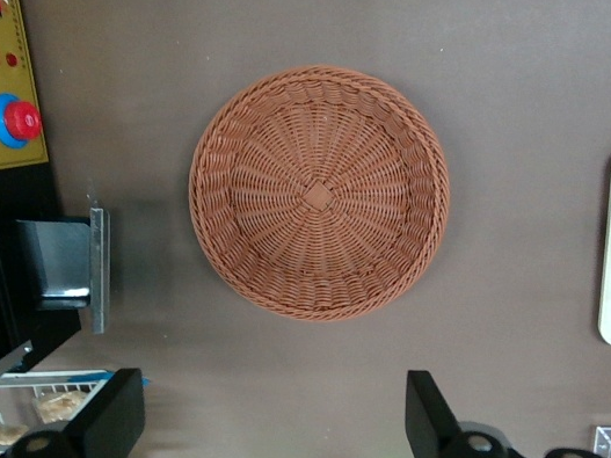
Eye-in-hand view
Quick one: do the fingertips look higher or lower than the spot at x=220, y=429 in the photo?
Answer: higher
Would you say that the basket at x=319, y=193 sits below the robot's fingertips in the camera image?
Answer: no
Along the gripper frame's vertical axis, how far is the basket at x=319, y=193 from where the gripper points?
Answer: up 3.7 cm
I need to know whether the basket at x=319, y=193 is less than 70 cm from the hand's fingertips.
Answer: yes
